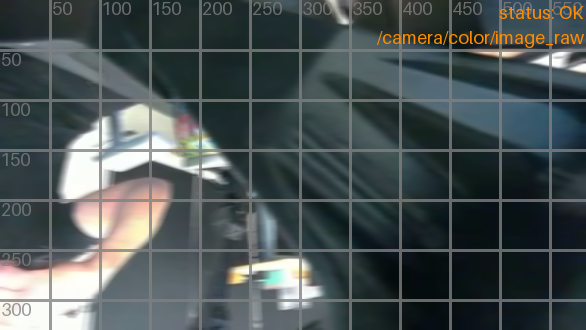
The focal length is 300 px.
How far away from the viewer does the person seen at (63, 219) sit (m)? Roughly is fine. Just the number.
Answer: 0.6
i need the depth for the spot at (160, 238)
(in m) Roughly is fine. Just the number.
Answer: 2.1
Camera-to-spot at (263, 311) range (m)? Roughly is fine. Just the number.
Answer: 2.4
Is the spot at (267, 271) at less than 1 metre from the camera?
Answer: no
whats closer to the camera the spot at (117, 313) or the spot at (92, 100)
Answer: spot at (92, 100)
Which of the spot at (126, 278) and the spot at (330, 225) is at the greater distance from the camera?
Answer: spot at (126, 278)
